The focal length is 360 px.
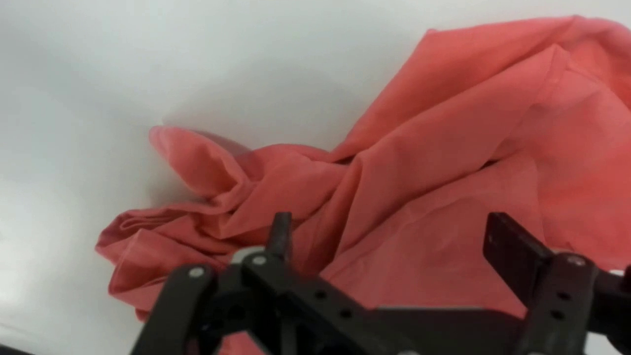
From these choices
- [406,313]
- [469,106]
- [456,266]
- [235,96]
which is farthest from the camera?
[456,266]

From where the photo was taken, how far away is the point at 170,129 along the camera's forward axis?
0.19 metres

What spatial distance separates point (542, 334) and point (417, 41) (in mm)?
147

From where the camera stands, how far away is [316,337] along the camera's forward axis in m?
0.08

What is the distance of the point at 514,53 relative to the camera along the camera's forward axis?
17.3 centimetres

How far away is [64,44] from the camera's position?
0.18m

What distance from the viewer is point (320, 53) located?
7.25 inches

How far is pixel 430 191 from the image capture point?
7.66 inches

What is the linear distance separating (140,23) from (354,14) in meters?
0.10

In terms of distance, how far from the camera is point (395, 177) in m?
0.19

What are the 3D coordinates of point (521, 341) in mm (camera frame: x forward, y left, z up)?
(74, -42, -33)

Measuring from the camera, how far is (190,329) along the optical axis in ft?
0.28

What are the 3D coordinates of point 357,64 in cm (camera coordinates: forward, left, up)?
(18.7, -2.1, 5.9)

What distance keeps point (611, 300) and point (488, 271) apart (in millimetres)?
116

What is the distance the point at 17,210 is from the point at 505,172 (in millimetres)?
297

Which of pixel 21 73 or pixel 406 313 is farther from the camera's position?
pixel 21 73

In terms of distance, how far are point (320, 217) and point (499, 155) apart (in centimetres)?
10.3

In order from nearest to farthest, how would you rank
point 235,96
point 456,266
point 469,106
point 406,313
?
point 406,313 → point 469,106 → point 235,96 → point 456,266

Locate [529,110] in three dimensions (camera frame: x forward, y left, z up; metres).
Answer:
(0.180, -0.106, 0.034)

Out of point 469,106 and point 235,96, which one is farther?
point 235,96

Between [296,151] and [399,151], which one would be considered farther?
[296,151]

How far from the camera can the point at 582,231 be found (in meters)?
0.22

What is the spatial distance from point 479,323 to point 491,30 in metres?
0.14
